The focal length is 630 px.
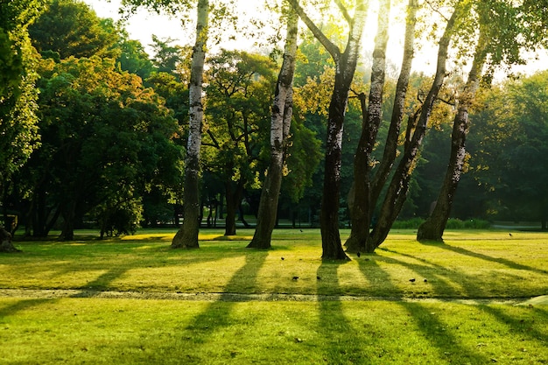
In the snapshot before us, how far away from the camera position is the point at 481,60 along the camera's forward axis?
20500 millimetres

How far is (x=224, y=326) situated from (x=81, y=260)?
428 inches

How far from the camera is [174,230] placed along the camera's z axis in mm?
56188

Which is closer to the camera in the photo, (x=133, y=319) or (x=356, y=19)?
(x=133, y=319)

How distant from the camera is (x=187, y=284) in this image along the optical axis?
1281cm

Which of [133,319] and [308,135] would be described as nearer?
[133,319]

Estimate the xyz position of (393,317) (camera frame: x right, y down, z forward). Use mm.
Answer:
(1823, 2057, 9570)

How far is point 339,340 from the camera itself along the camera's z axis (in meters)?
8.05

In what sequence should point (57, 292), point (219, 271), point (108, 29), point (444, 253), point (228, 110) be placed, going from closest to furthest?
point (57, 292) < point (219, 271) < point (444, 253) < point (228, 110) < point (108, 29)

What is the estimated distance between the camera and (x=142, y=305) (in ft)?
33.9

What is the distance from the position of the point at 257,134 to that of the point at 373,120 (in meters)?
22.9

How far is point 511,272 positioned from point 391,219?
30.4ft

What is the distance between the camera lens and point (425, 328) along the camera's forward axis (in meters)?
8.80

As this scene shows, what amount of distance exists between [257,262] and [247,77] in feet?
80.0

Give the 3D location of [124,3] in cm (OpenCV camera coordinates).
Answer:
(-459, -549, 1928)

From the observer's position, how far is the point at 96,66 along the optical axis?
39.0 meters

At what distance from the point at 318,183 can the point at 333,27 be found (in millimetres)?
44507

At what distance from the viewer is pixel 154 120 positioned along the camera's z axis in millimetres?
36344

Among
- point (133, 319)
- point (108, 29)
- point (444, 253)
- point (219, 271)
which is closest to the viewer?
point (133, 319)

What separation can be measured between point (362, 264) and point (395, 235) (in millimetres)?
24754

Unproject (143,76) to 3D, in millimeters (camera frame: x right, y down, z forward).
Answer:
(-14226, -11514, 68188)

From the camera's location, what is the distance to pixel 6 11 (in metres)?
15.9

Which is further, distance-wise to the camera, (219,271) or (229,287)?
(219,271)
